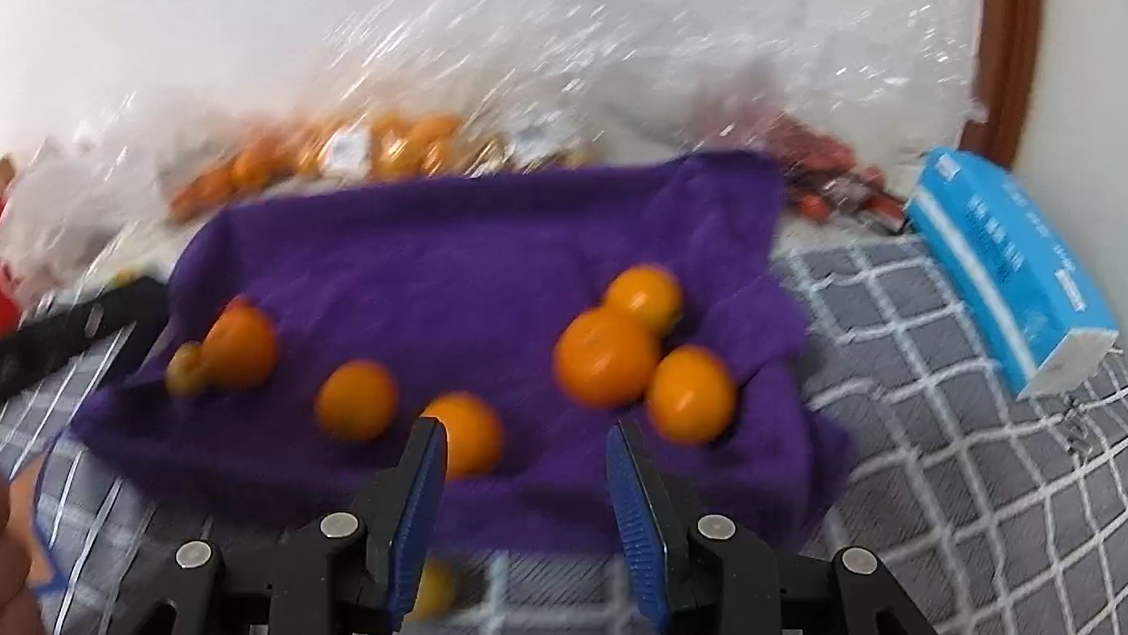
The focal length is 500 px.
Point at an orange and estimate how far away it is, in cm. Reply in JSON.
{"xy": [606, 356], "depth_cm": 18.5}
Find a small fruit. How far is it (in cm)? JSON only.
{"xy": [356, 400], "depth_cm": 18.8}
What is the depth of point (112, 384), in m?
0.195
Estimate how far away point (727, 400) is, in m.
0.166
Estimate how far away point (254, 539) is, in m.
0.165
